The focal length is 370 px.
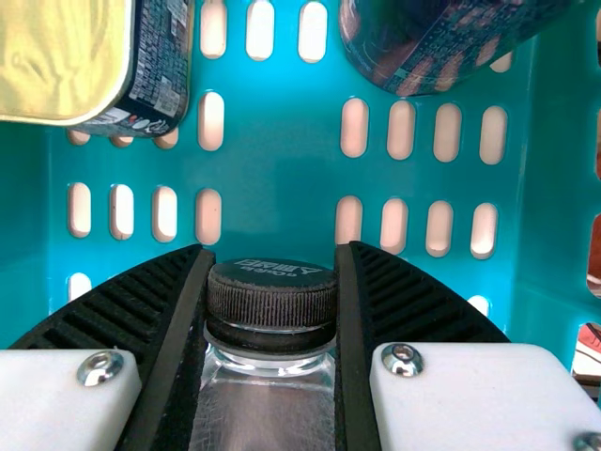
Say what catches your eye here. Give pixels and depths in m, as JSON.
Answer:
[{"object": "coffee bottle", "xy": [272, 299], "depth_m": 0.098}, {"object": "yellow-lidded tin", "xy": [61, 56], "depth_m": 0.096}]

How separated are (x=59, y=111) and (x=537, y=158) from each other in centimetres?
15.8

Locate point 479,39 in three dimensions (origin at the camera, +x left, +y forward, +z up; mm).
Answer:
(-42, 85, 42)

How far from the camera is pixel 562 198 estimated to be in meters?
0.124

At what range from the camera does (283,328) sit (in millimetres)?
98

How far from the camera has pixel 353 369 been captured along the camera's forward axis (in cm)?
7.2

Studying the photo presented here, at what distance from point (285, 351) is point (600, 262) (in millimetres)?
109

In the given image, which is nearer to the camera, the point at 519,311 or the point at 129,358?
the point at 129,358

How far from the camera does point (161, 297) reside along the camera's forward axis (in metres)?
0.097

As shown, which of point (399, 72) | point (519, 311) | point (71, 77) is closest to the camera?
point (71, 77)

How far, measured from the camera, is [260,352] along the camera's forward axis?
0.097 meters

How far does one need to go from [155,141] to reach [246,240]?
54 millimetres

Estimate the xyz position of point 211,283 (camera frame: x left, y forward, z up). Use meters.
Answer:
(0.026, 0.106, -0.018)

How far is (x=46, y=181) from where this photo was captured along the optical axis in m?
0.146

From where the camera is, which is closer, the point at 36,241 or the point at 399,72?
the point at 399,72

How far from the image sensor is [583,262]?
0.115m

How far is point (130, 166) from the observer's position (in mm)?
147

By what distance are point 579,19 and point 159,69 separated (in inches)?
5.41
